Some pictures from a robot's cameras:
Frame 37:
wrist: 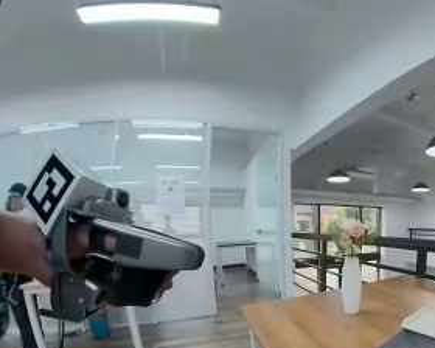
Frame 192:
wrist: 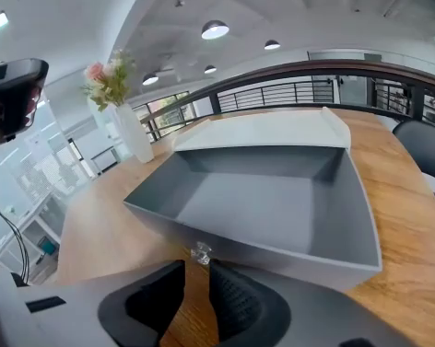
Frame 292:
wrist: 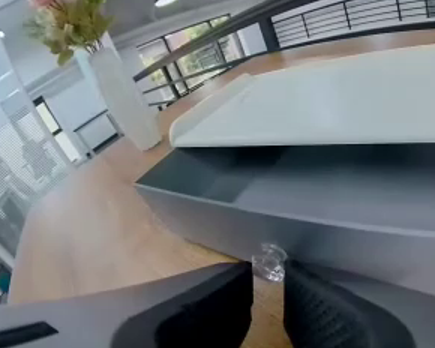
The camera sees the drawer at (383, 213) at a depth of 0.12 m.
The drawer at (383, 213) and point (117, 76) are 0.46 m apart.
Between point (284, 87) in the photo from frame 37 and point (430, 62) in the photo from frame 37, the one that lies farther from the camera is point (284, 87) in the photo from frame 37.
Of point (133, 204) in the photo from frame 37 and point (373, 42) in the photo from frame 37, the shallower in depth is point (373, 42) in the photo from frame 37.
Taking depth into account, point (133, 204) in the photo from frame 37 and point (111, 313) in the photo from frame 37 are 1.29 m apart.
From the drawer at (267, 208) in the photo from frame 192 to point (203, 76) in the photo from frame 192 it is 7.18 m.
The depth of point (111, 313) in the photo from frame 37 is 2.63 m.
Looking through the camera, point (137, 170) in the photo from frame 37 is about 3.15 m away.
